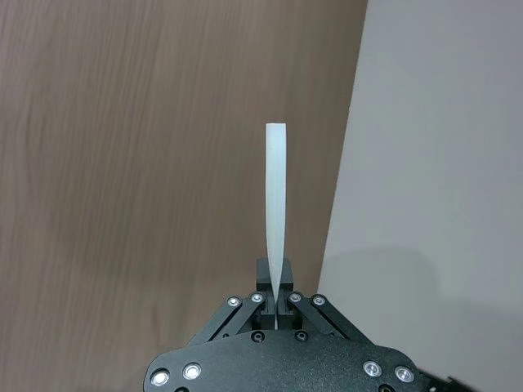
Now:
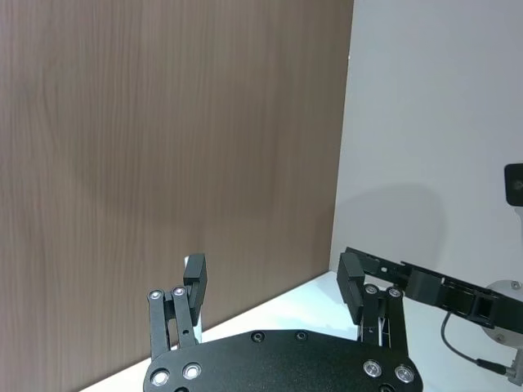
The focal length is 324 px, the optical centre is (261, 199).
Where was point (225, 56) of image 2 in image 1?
[239, 99]
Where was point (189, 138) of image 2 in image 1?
[191, 185]
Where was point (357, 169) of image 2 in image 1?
[350, 224]
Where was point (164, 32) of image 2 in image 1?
[181, 66]
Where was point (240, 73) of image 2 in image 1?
[252, 118]
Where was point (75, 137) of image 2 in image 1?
[58, 180]
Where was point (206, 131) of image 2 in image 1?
[209, 178]
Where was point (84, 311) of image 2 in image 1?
out of view
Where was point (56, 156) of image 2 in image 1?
[30, 202]
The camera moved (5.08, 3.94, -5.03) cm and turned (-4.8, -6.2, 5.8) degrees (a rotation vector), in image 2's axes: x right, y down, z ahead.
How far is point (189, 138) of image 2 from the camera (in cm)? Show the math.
In image 1: (191, 185)
Lens distortion: small
With the camera's turn undone = (191, 185) rotated by (4.8, 6.2, -5.8) degrees = (224, 163)
Shift in x = 224 - 189 = 35 px
Pixels from centre = 224 - 261 = -37 px
Depth = (focal length × move right - pixels from centre × move ahead) / shift = (324 × 5.08 - (-37) × (-5.03)) / 35 = (1645.92 - 186.11) / 35 = 1459.81 / 35 = 41.7 cm
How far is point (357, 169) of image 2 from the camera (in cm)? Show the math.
In image 1: (350, 224)
Lens distortion: small
With the camera's turn undone = (350, 224) rotated by (4.8, 6.2, -5.8) degrees = (390, 186)
Shift in x = 390 - 357 = 33 px
Pixels from centre = 390 - 261 = 129 px
Depth = (focal length × move right - pixels from centre × move ahead) / shift = (324 × 5.08 - 129 × (-5.03)) / 33 = (1645.92 - (-648.87)) / 33 = 2294.79 / 33 = 69.5 cm
